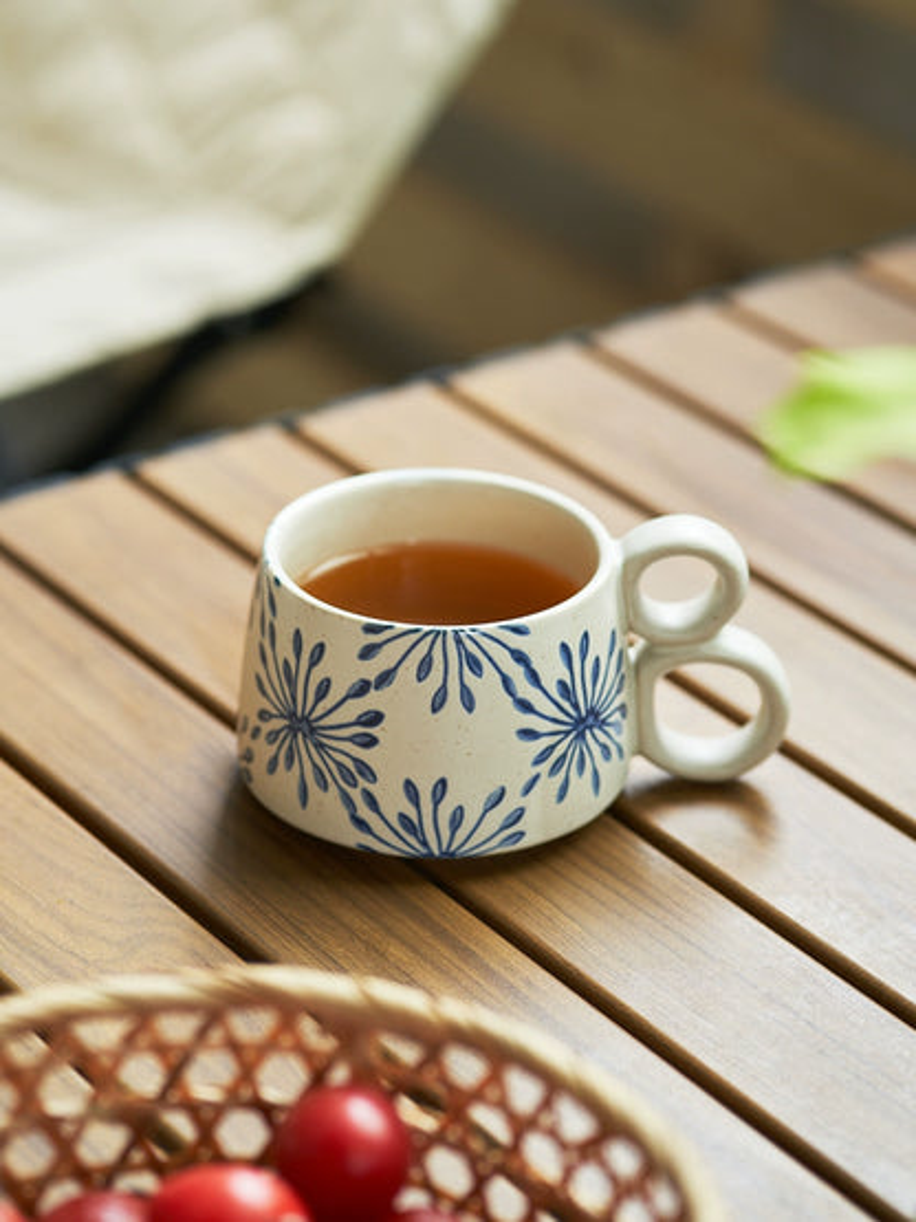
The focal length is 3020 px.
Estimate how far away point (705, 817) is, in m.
0.719
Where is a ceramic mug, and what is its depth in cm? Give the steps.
Pixel: (481, 681)
Edge pixels: (243, 694), (767, 646)
Apparent span = √((767 − 243)² + (694 − 646)²) = 526 px
Actual span ≈ 11.9 cm
Depth = focal length × actual span / apparent span = 3020 × 11.9 / 526 = 68.3 cm
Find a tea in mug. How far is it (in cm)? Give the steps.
Pixel: (439, 582)
Edge pixels: (300, 580), (578, 586)
Apparent span = √((578 − 300)² + (586 − 580)²) = 278 px
Actual span ≈ 6.6 cm
Depth = focal length × actual span / apparent span = 3020 × 6.6 / 278 = 71.7 cm
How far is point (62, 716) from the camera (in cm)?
75.2
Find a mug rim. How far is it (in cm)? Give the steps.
Pixel: (443, 476)
Edge pixels: (267, 529), (615, 542)
Apparent span = √((615 − 267)² + (542 − 529)²) = 348 px
Actual span ≈ 8.2 cm
Depth = focal length × actual span / apparent span = 3020 × 8.2 / 348 = 71.2 cm
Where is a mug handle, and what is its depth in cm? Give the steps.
Pixel: (699, 646)
Edge pixels: (668, 516), (727, 778)
Apparent span = √((727 − 668)² + (778 − 516)²) = 269 px
Actual span ≈ 6.3 cm
Depth = focal length × actual span / apparent span = 3020 × 6.3 / 269 = 70.7 cm
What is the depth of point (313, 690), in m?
0.676
